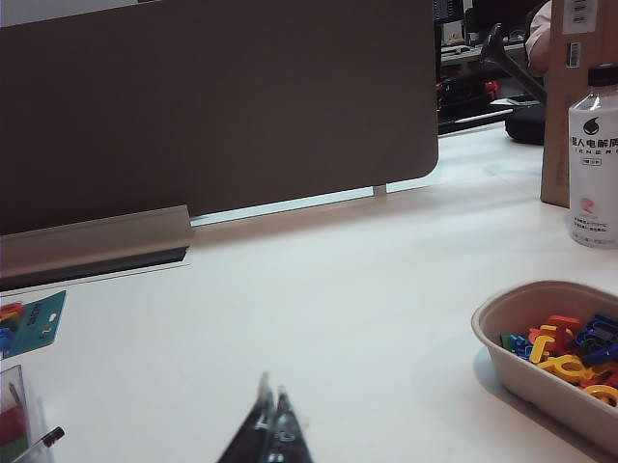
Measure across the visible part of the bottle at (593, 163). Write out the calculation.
Real size ≈ 16.5 cm
Edge pixels: (593, 91), (593, 246)
Size in pixels = 246 - 91 = 155 px
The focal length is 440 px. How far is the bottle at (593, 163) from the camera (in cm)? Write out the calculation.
Distance from the camera = focal length · real size / size in pixels = 440 · 16.5 / 155 = 46.8 cm
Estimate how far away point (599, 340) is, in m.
0.311
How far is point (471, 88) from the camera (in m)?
1.141
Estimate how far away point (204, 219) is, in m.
0.774
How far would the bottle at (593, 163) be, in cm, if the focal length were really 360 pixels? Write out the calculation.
Distance from the camera = focal length · real size / size in pixels = 360 · 16.5 / 155 = 38.3 cm
